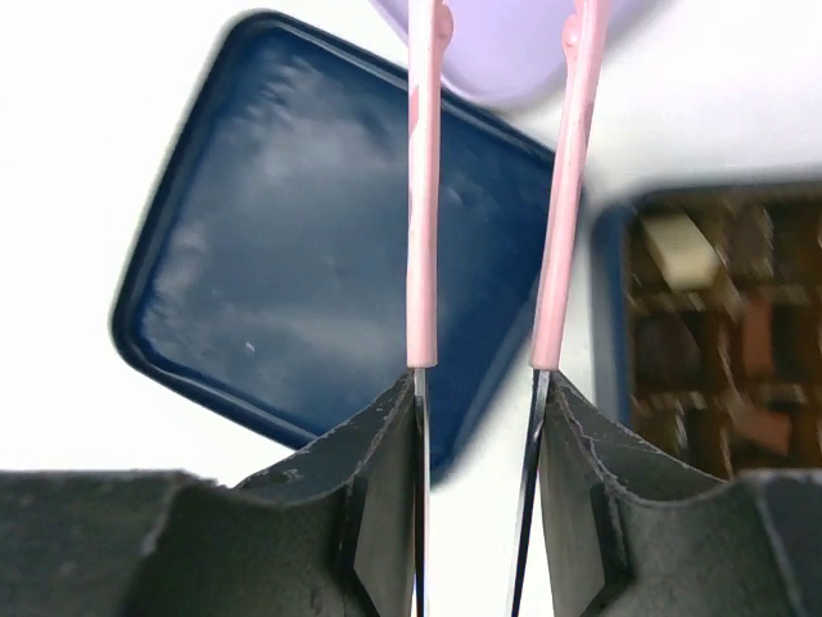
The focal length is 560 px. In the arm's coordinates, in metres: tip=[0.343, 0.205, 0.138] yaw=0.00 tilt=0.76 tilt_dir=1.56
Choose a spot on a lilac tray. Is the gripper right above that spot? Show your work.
Lilac tray: pixel (502, 58)
Spot straight below the gripper: (480, 311)
Offset right in the picture ≈ 0.011 m
Offset up in the picture ≈ 0.118 m
Picture right, in the arm's axes = (cos(yaw), sin(yaw)) = (cos(0.00), sin(0.00)) = (1.000, 0.000)
Picture up, in the arm's axes = (-sin(yaw), cos(yaw)) = (0.000, 1.000)
Move = offset right * picture right + offset up * picture up = 0.011 * (1.000, 0.000) + 0.118 * (0.000, 1.000) = (0.011, 0.118) m
Target = tip + move = (0.343, 0.205) + (0.011, 0.118) = (0.354, 0.323) m
Length of the move = sqrt(0.011^2 + 0.118^2) = 0.119 m
Lined up (within 0.02 m)? 0.119 >= 0.02, so no
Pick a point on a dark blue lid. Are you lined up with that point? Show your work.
Dark blue lid: pixel (260, 321)
Spot straight below the gripper: (480, 311)
Offset right in the picture ≈ -0.110 m
Offset up in the picture ≈ -0.006 m
Picture right, in the arm's axes = (cos(yaw), sin(yaw)) = (cos(0.00), sin(0.00)) = (1.000, 0.000)
Picture up, in the arm's axes = (-sin(yaw), cos(yaw)) = (0.000, 1.000)
Move = offset right * picture right + offset up * picture up = -0.110 * (1.000, 0.000) + (-0.006) * (0.000, 1.000) = (-0.110, -0.006) m
Target = tip + move = (0.343, 0.205) + (-0.110, -0.006) = (0.233, 0.199) m
Length of the move = sqrt((-0.110)^2 + (-0.006)^2) = 0.110 m
Lined up (within 0.02 m)? 0.110 >= 0.02, so no
